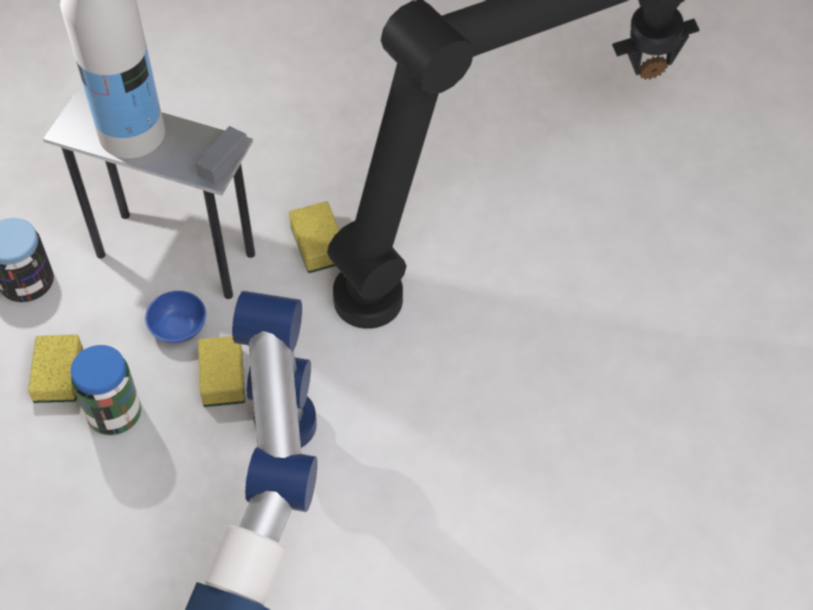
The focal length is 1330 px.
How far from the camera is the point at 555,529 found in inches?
67.82

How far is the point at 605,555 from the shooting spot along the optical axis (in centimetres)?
170.3

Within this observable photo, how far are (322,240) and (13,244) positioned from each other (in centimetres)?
43.4

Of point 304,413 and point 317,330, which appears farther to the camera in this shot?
point 317,330

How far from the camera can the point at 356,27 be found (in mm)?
2233

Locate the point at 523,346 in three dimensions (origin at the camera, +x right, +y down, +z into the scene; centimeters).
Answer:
(16.6, 5.9, 187.9)

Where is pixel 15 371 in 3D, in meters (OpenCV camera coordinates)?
(-0.547, 0.093, 1.855)

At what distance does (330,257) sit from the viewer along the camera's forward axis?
183.8 cm

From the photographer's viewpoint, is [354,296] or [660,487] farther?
[354,296]

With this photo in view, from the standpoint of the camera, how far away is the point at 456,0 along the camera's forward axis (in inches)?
89.35

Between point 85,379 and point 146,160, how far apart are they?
0.294 metres

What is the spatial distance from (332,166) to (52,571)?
74.8 cm

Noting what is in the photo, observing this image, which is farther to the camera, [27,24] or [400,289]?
[27,24]

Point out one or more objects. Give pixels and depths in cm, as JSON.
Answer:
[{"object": "sponge", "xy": [53, 368], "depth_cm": 182.1}]

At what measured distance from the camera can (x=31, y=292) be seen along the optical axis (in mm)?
1900

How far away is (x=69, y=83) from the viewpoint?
2.160 m

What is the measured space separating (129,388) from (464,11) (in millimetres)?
652

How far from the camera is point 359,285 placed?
1801mm
